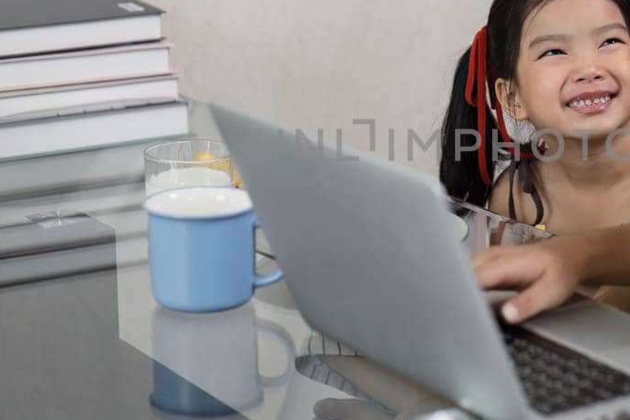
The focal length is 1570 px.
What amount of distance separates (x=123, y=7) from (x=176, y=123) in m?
0.17

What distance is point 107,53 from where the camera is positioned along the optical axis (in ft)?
6.56

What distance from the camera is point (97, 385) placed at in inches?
49.3

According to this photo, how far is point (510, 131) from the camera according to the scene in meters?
2.02

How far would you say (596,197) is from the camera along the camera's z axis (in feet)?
6.25

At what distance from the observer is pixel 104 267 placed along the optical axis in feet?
5.10

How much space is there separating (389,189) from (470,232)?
54 centimetres

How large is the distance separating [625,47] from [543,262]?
62cm

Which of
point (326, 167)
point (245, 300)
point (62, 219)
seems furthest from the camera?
point (62, 219)

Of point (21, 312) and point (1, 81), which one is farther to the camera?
point (1, 81)

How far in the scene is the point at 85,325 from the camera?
1.39m

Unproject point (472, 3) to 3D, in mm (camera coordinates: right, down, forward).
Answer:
(258, -340, 2561)

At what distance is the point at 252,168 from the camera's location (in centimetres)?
125

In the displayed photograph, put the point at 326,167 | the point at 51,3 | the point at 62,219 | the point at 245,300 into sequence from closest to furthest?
the point at 326,167, the point at 245,300, the point at 62,219, the point at 51,3

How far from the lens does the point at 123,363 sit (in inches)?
50.8

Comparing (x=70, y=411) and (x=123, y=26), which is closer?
(x=70, y=411)

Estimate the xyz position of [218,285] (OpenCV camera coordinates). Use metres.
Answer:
(-0.08, 0.06, 1.37)

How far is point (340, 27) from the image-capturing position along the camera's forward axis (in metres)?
2.47

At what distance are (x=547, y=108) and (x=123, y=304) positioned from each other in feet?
1.97

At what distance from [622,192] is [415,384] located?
781 mm

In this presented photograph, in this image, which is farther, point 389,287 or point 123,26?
point 123,26

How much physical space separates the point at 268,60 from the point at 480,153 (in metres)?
0.57

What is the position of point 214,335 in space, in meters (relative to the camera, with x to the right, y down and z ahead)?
(-0.08, 0.10, 1.33)
